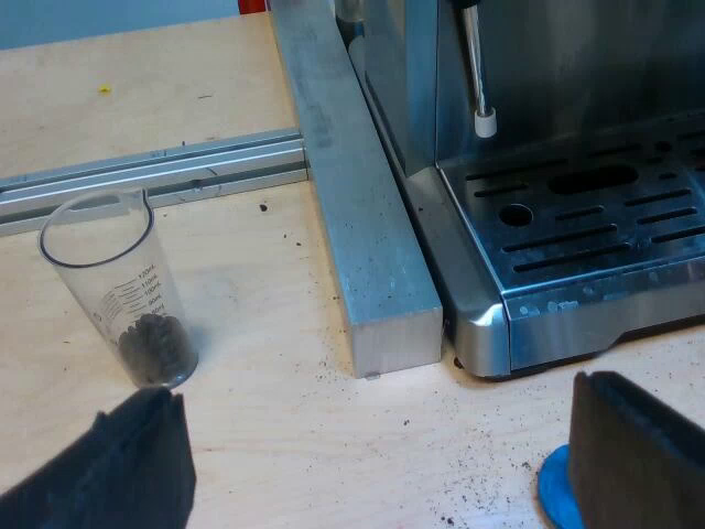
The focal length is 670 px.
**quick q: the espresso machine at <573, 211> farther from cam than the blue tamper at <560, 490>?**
Yes.

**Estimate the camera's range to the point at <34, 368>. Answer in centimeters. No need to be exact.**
40 cm from the camera.

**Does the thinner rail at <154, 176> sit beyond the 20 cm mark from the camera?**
Yes.

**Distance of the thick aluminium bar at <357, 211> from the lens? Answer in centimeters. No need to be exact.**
40 cm, roughly.

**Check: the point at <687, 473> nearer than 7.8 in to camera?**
Yes.

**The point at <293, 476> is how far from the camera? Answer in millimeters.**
About 348 mm.

